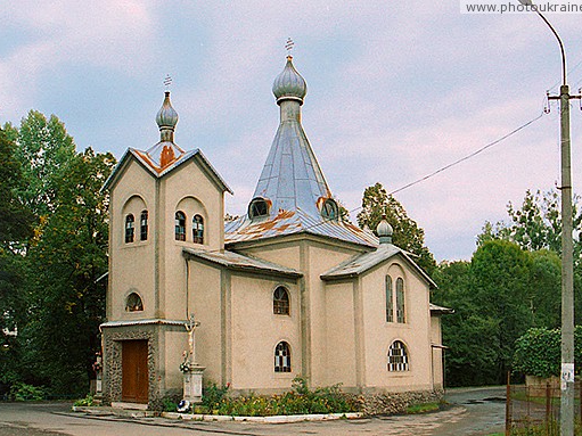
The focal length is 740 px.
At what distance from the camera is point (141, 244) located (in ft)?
84.9

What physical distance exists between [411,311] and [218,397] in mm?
9371

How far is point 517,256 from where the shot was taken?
57524 mm

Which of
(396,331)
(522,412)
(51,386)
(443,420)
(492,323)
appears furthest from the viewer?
(492,323)

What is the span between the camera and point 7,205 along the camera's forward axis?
1066 inches

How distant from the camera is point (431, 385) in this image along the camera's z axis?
2964cm

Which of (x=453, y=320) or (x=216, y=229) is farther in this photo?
(x=453, y=320)

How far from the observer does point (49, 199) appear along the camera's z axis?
45.5m

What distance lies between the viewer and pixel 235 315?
80.5 ft

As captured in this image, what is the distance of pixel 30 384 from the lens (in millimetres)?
36559

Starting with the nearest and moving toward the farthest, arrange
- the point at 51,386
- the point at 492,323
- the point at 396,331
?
1. the point at 396,331
2. the point at 51,386
3. the point at 492,323

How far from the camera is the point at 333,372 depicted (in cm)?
2697

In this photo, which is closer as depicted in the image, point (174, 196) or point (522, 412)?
point (522, 412)

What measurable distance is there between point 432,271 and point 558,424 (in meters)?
32.9

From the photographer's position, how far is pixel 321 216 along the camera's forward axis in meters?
29.3

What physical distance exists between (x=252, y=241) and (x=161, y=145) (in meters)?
5.04

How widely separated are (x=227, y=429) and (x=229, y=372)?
180 inches

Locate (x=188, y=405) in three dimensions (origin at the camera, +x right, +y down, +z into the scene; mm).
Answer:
(-3221, 5906, 23109)

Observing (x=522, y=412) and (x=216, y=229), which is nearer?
(x=522, y=412)

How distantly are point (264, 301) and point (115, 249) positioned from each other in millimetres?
5879

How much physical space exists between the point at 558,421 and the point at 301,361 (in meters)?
12.2

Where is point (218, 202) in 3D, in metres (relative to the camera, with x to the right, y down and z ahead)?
(-2.73, -0.60, 27.54)

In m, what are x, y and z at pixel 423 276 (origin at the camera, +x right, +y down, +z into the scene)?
(5.36, 2.36, 29.93)
